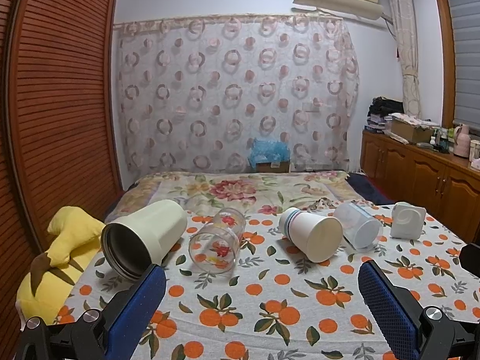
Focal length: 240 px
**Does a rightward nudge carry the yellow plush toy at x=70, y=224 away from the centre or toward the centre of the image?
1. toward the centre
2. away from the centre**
1. toward the centre

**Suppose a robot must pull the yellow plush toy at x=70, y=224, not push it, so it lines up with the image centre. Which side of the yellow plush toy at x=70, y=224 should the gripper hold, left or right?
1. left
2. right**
2. right

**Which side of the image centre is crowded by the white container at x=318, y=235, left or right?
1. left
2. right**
2. right

